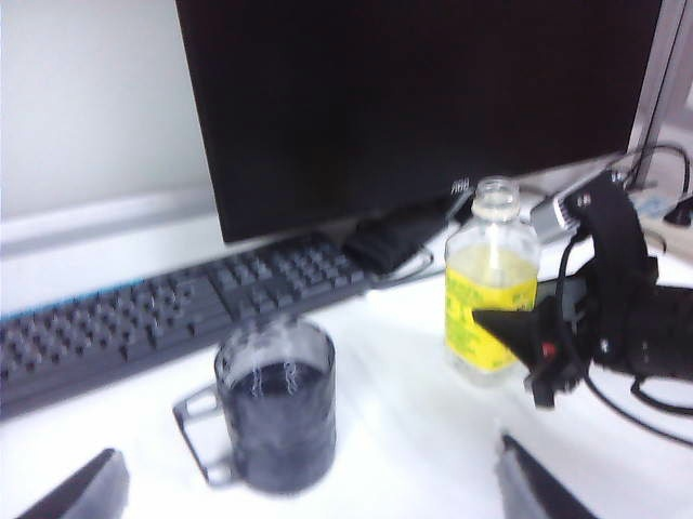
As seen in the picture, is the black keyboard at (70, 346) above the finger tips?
Yes

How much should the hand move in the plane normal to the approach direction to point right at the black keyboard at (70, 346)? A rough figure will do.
Left: 25 cm / down: 20 cm

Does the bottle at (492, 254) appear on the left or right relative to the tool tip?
Right

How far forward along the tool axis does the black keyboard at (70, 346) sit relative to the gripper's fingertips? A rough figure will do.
28 cm

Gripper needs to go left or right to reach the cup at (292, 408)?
Left

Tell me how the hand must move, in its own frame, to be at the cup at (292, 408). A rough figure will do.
Left: 3 cm / down: 14 cm / forward: 15 cm

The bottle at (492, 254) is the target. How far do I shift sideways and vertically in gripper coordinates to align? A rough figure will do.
Right: 10 cm / down: 9 cm

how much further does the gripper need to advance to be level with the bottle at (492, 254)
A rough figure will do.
24 cm

